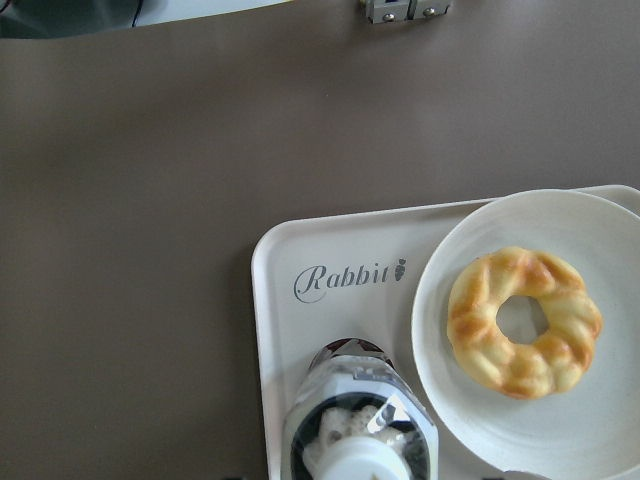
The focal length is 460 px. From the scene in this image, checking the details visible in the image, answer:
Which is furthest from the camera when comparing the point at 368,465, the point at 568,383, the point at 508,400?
the point at 508,400

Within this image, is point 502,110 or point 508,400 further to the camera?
point 502,110

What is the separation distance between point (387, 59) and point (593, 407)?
12.04 inches

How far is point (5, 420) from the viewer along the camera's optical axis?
0.354 meters

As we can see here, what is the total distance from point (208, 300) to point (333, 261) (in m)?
0.102

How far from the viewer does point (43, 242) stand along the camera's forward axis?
37.1cm

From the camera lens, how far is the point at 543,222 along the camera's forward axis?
342mm

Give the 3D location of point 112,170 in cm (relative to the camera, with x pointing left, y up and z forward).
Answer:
(17.0, 5.5, 37.7)

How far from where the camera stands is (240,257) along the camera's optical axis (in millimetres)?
362

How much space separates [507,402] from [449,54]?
0.896 ft

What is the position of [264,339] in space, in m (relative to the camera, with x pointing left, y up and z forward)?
(0.042, -0.075, 0.345)

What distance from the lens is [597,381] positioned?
333mm

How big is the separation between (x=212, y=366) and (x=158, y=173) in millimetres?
160

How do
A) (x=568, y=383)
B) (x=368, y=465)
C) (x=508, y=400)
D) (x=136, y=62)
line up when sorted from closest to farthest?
1. (x=368, y=465)
2. (x=568, y=383)
3. (x=508, y=400)
4. (x=136, y=62)

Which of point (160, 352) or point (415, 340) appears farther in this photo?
point (160, 352)

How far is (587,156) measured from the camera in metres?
0.359

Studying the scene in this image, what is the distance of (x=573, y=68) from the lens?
0.369 metres

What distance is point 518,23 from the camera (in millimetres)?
376

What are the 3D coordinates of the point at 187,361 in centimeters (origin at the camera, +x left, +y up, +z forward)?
(10.2, -9.4, 35.4)

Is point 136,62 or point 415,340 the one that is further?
point 136,62

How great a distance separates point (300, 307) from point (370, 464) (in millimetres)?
189

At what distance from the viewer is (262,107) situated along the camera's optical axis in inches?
14.86

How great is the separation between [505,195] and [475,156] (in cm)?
3.8
